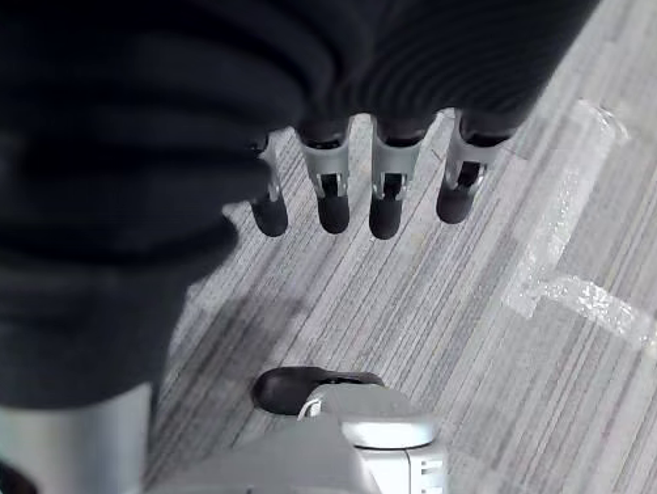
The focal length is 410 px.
(1) is the point at (418, 89) nearer to camera compared to the point at (630, 332)
Solution: Yes.
(2) distance the point at (347, 328) and the point at (440, 396)
[cm] Number only.
Solution: 17.2
(3) the depth at the point at (508, 421), in cm? Number only.
Solution: 60.0
(4) What depth does the camera see the point at (440, 396) at, in cm? Number only.
Solution: 60.2
(5) which is nearer, the point at (549, 416) or the point at (337, 493)
Solution: point at (337, 493)
(6) Estimate the camera's range to the point at (347, 328). [cm] Number only.
Solution: 61.5
